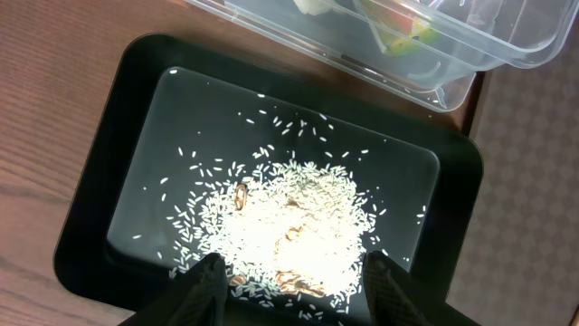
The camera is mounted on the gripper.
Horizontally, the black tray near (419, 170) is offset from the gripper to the right.
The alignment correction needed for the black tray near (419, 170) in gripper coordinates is 110 mm to the right and 44 mm down.
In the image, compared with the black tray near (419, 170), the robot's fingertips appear lower.
